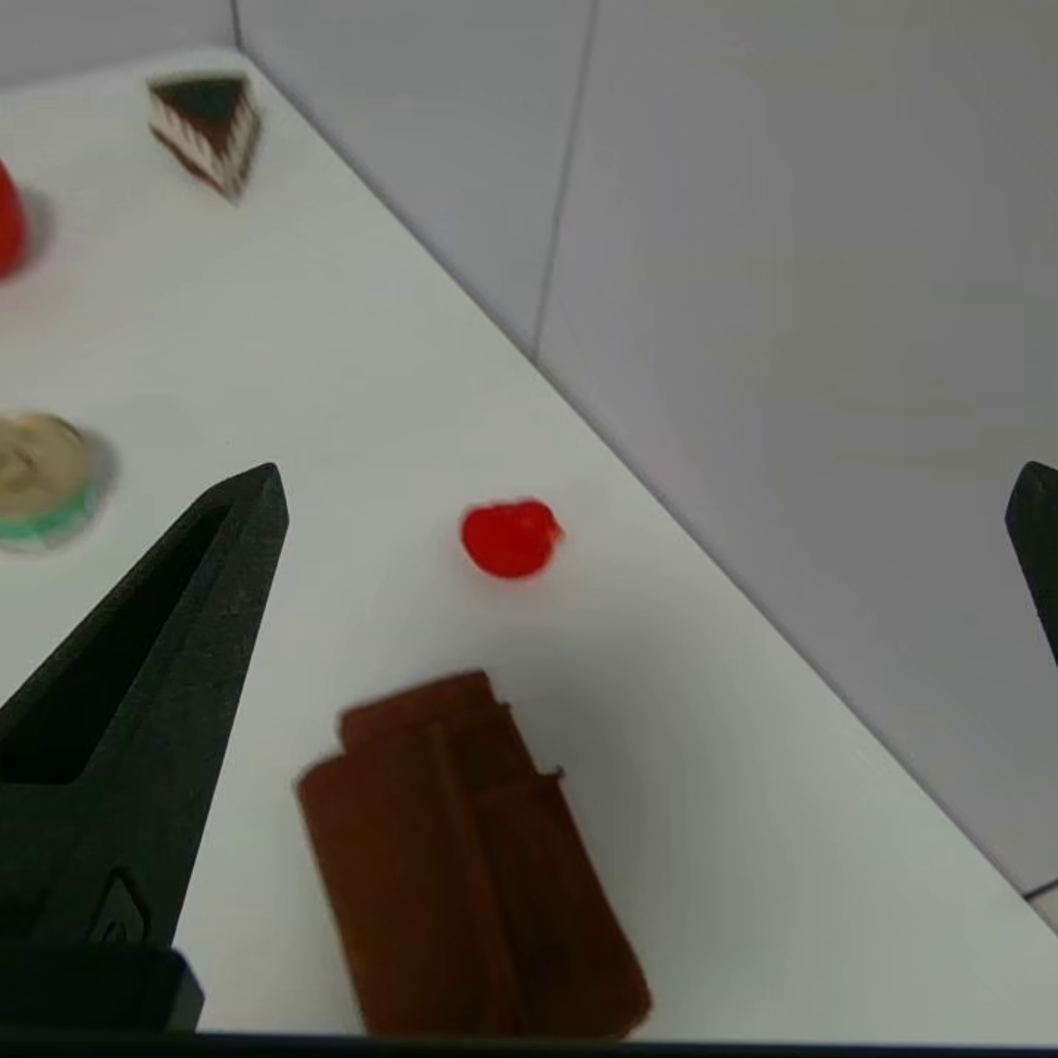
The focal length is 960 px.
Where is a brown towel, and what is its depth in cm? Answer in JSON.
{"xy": [481, 882], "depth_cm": 36.9}
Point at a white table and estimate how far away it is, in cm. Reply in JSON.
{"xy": [789, 882], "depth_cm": 43.9}
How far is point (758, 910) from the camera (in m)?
0.43
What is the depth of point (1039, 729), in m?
0.40
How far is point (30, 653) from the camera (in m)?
0.45
